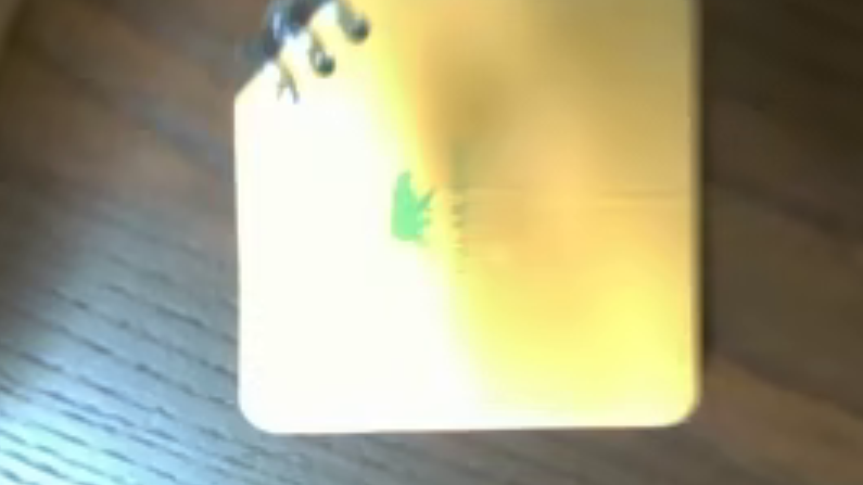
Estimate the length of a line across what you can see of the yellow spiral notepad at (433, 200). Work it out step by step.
Physical span ≈ 8.3 cm
Edges: (239, 203), (698, 197)
Span in the image = √((698 − 239)² + (203 − 197)²) = 459 px
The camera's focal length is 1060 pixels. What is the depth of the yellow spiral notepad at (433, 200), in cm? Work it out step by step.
Distance from the camera = focal length × physical span ÷ span in the image = 1060 × 8.3 ÷ 459 = 19.2 cm
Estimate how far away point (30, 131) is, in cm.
19.8
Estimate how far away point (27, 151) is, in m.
0.20
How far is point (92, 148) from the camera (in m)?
0.20
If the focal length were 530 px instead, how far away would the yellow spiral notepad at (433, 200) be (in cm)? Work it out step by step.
Distance from the camera = focal length × physical span ÷ span in the image = 530 × 8.3 ÷ 459 = 9.6 cm
